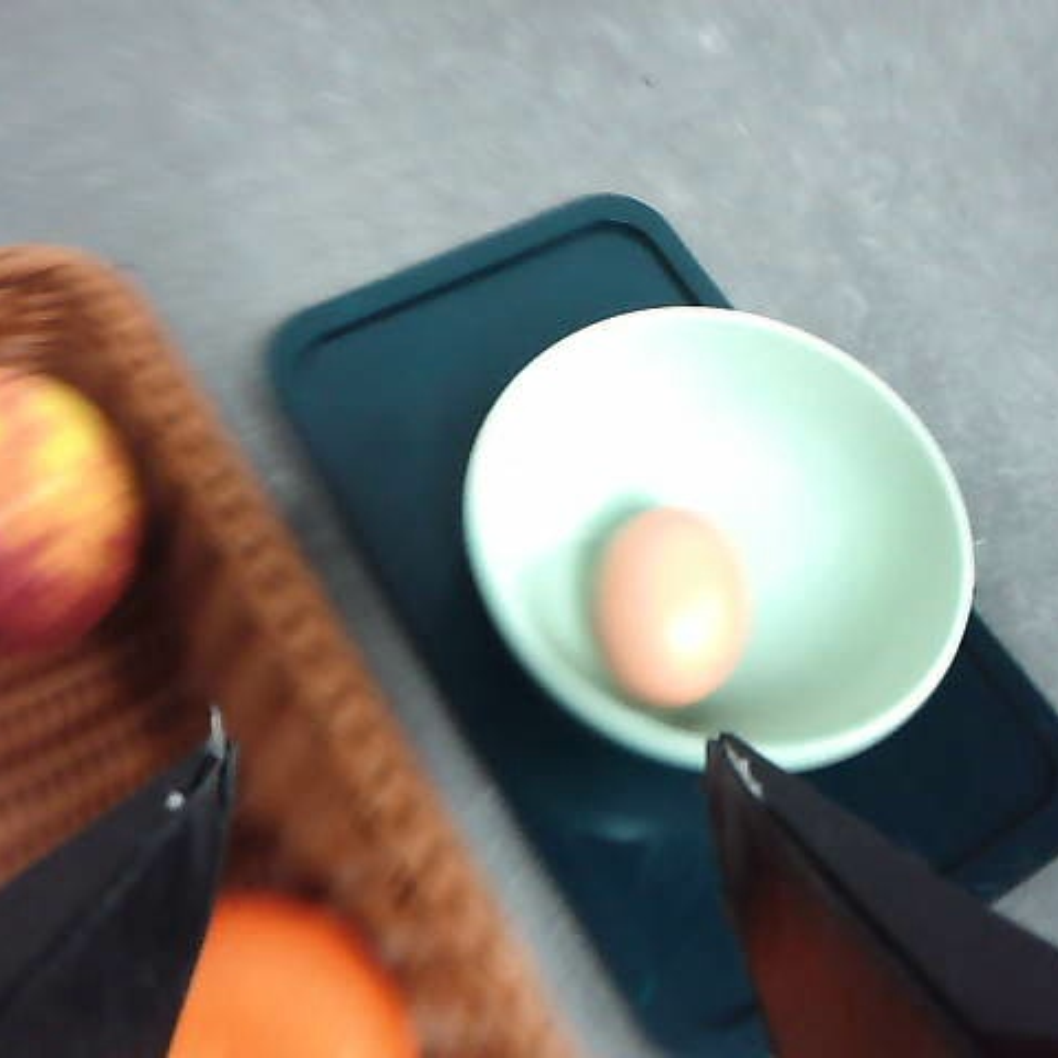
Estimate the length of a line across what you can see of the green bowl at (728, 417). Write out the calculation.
Actual size ≈ 14.1 cm
Edges: (466, 536), (970, 536)
Size in pixels = 970 - 466 = 504 px
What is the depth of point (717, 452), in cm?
33.3
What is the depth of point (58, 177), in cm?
37.4
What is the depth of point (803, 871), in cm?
9.7
